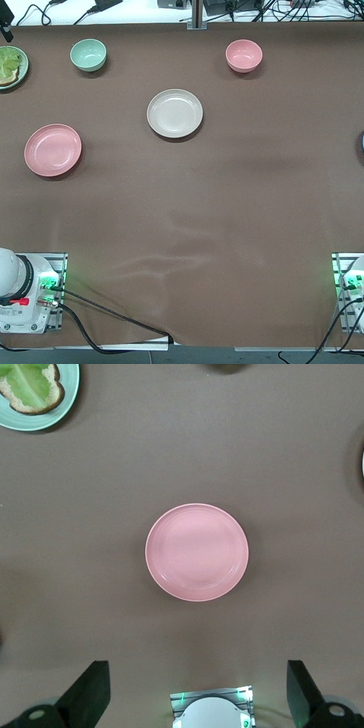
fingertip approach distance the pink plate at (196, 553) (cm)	44.1
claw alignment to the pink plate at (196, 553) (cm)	left: 3.3 / up: 2.5
